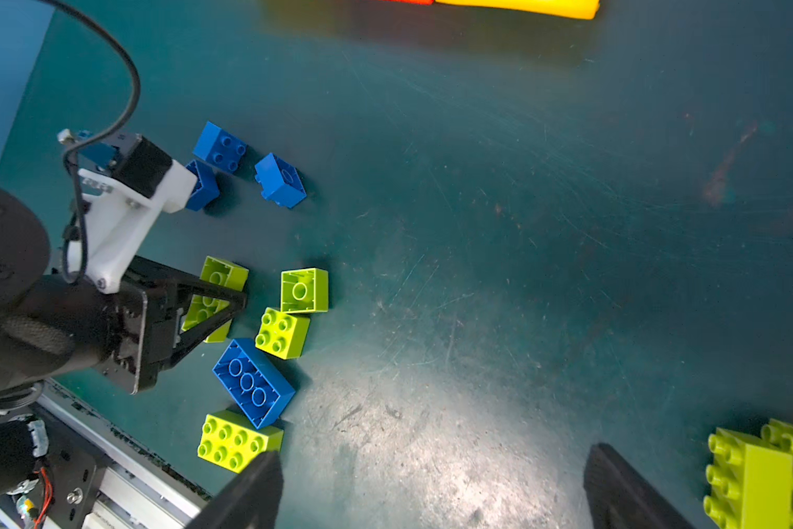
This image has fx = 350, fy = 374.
> Estimate the small green lego at (280,338)'s real width, not how big it looks in the image. Roughly is fine.
4 centimeters
> For this image, determine the depth of the small green lego at (280,338). Roughly is fine.
28 centimeters
